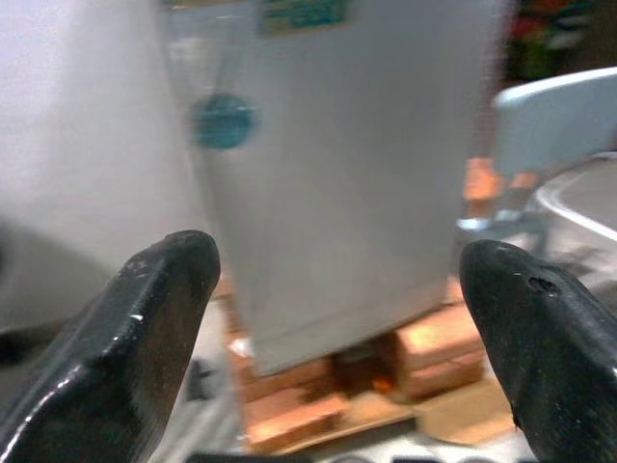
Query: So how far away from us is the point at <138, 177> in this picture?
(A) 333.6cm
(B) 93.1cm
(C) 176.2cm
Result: (B)
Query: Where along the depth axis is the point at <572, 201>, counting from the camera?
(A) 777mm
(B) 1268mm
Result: (A)
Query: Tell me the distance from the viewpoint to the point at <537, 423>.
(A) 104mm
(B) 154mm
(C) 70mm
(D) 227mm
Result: (C)
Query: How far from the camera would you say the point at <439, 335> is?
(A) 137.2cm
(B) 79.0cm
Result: (B)
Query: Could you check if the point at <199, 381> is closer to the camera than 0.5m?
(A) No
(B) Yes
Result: (A)
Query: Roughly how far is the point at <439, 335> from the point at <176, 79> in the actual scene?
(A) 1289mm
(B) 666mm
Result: (B)
